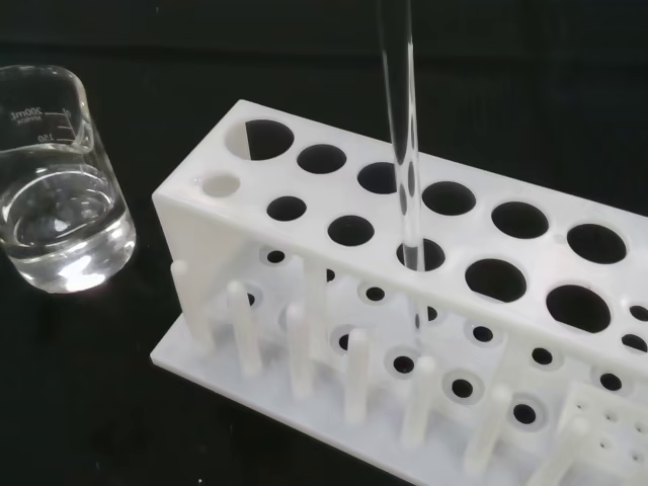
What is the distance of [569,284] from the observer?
0.220 m

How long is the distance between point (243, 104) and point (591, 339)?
18.0 cm

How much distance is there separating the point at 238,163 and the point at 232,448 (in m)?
0.124

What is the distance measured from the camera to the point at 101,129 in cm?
41.5

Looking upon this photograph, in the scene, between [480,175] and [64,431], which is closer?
[480,175]

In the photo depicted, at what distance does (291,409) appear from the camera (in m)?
0.278

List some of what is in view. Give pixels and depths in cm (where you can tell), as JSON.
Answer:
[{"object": "rack", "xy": [304, 253], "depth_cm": 23.4}, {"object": "rod", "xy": [404, 153]}]

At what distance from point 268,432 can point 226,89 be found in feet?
0.847

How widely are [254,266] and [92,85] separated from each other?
0.212 m

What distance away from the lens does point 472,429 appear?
26.9 cm

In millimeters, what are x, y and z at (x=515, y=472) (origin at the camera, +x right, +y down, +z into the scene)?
(77, 94, 256)

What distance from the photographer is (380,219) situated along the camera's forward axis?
23.9cm

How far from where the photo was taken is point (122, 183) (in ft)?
1.250

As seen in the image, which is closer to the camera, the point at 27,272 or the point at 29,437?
the point at 29,437

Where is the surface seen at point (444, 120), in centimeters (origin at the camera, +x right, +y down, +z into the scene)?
(7.9, -8.3, 41.5)

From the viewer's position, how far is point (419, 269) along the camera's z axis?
0.730ft

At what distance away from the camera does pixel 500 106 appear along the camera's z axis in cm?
42.4

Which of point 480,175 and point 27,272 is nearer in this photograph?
point 480,175
